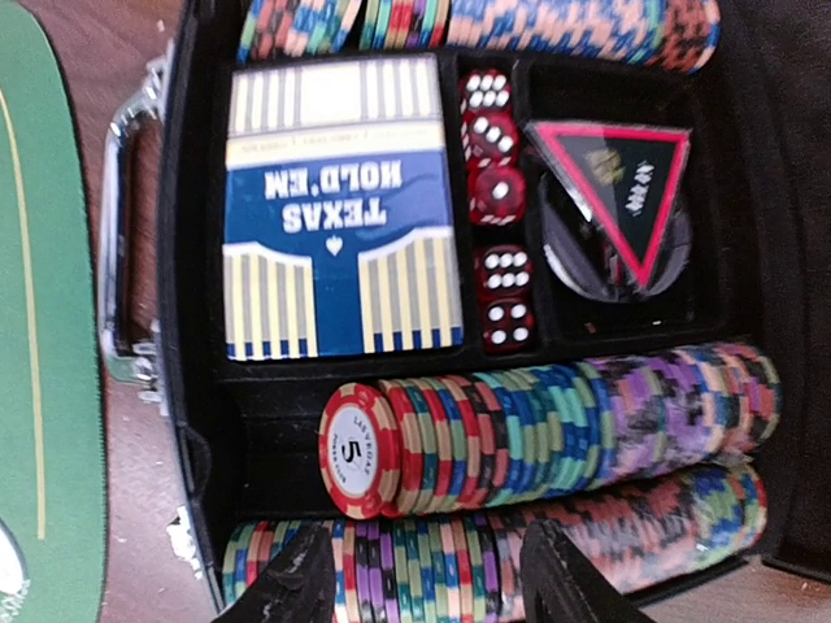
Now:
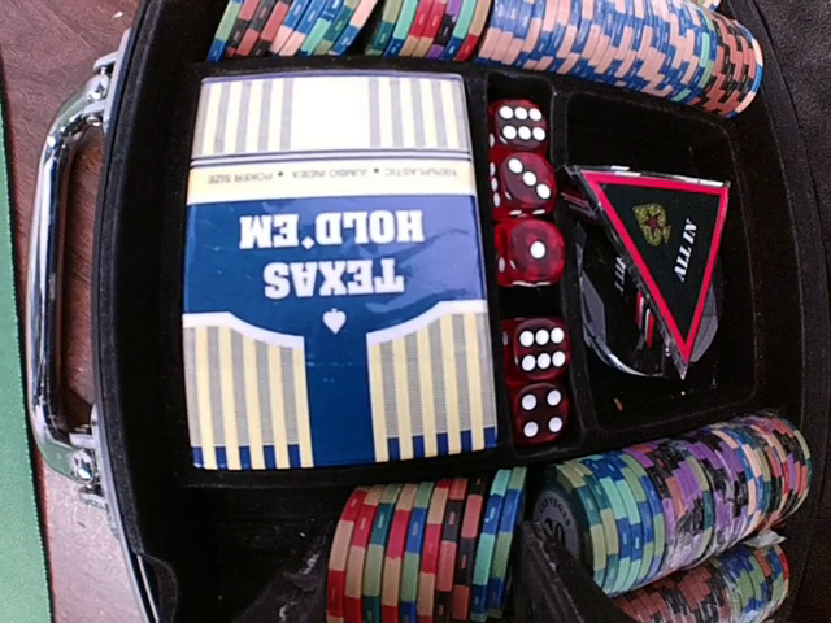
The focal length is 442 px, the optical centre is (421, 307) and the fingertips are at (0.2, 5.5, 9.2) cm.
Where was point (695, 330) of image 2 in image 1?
[653, 258]
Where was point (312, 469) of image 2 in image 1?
[317, 359]
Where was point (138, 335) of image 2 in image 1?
[190, 261]
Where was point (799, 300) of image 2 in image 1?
[760, 236]
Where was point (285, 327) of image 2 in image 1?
[297, 251]
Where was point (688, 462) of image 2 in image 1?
[642, 370]
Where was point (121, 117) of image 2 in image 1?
[173, 109]
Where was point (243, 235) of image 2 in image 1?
[267, 187]
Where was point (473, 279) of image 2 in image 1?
[441, 211]
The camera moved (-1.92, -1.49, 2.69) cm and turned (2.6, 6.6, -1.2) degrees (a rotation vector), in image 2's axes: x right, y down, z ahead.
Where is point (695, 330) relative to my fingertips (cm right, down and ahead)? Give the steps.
Match in image 1: (653, 258)
Lens distortion: too large to triangulate
Depth ≈ 11.0 cm
Right of the camera ≈ 7.9 cm
Down from the camera ≈ 0.6 cm
Offset = (right, down, depth) − fingertips = (7.9, 0.6, 11.0) − (0.2, 5.5, 9.2) = (7.7, -4.9, 1.8) cm
Between the fingers? no
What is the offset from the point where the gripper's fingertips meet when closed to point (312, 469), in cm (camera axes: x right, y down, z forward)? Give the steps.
Match in image 1: (317, 359)
Lens distortion: too large to triangulate
Depth ≈ 8.9 cm
Right of the camera ≈ -2.4 cm
Down from the camera ≈ 3.5 cm
Offset = (right, down, depth) − fingertips = (-2.4, 3.5, 8.9) − (0.2, 5.5, 9.2) = (-2.6, -2.0, -0.3) cm
Between the fingers? no
